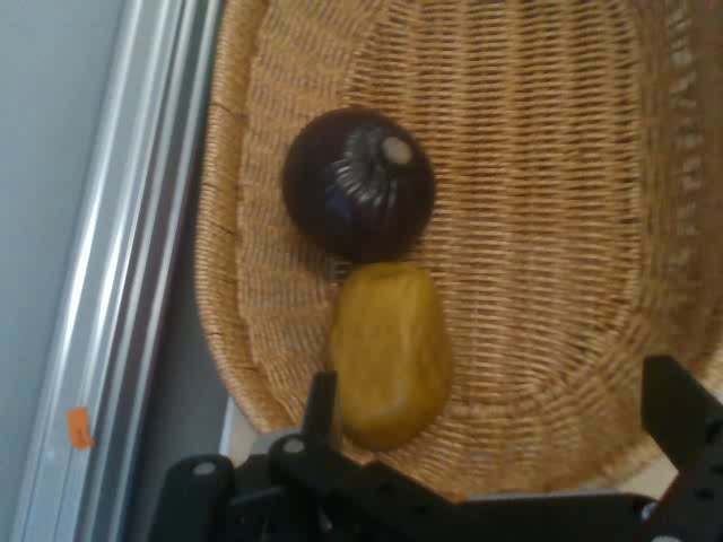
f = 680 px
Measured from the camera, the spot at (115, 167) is forty-seven centimetres away.
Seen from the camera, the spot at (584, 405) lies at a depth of thirty-two centimetres.
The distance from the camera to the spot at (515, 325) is thirty-five centimetres.
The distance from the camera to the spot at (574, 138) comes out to thirty-five centimetres.
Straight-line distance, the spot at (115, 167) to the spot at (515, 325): thirty centimetres.
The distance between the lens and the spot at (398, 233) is thirty-three centimetres.
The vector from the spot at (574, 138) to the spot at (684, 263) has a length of nine centimetres.
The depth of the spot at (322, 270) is thirty-eight centimetres.
